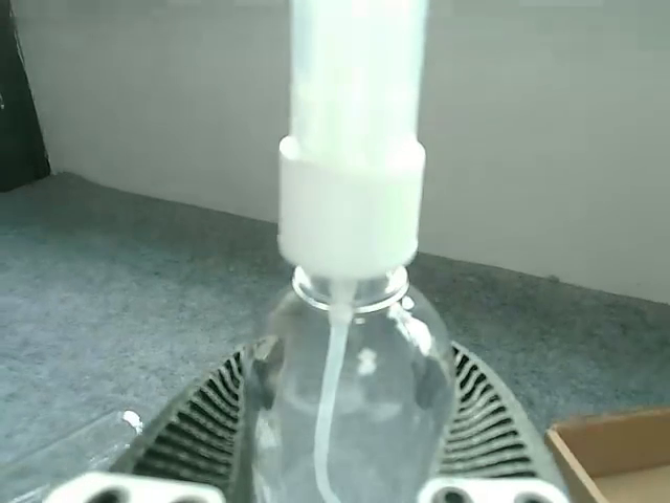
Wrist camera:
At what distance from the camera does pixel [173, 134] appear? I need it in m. 0.568 meters
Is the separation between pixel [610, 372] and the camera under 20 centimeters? no
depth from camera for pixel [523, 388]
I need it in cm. 31.9 centimeters
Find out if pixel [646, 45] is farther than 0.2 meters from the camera yes
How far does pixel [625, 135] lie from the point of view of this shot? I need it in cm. 37.7 centimeters
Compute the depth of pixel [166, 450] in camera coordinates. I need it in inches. 3.1 inches
